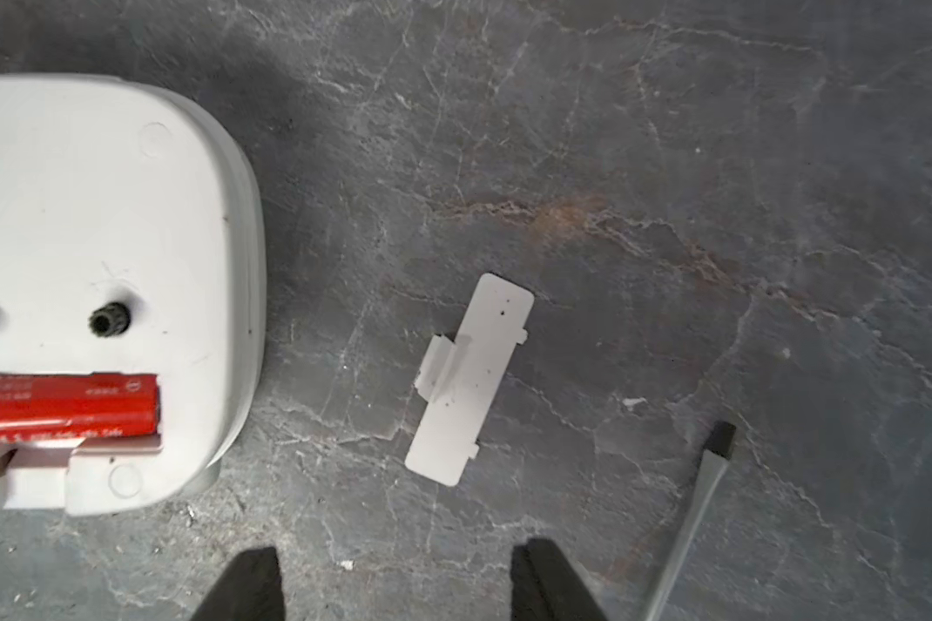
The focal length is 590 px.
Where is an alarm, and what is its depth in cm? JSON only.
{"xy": [6, 209], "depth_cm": 12.6}
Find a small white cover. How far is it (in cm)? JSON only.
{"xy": [467, 379], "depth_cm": 17.0}
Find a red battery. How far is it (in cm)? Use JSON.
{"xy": [34, 418], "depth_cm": 12.6}
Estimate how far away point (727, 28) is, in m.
0.17
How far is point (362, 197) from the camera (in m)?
0.17
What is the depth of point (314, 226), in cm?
16.7
